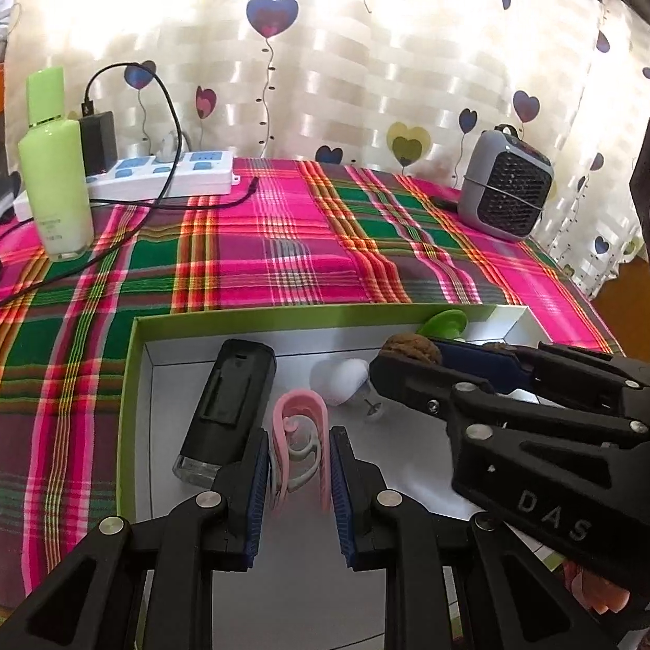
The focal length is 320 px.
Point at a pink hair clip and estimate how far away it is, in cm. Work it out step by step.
Location: (301, 416)
Edges: (298, 388), (300, 487)
Span in pixels = sqrt((300 - 298)^2 + (487 - 388)^2) = 99 px
Real span: about 3.9 cm
Depth = focal length * real span / span in pixels = 320 * 3.9 / 99 = 12.6 cm
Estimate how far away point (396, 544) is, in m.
0.06
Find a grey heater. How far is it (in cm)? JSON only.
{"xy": [507, 185], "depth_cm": 26.9}
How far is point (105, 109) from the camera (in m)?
0.28
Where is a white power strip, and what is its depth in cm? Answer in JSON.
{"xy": [205, 173], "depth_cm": 25.9}
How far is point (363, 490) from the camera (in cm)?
8.2
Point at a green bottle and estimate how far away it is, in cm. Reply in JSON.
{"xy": [66, 199], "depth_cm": 16.5}
